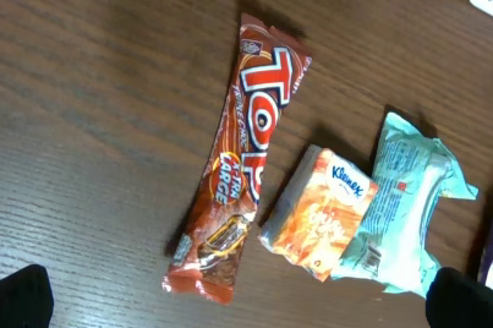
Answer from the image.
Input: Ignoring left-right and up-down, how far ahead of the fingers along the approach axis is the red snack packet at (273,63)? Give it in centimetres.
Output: 15.5
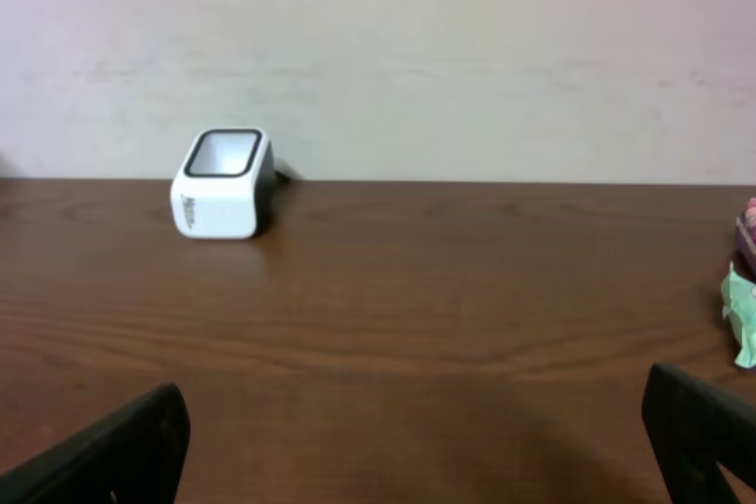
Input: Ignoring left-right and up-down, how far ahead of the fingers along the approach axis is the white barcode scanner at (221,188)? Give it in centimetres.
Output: 36.7
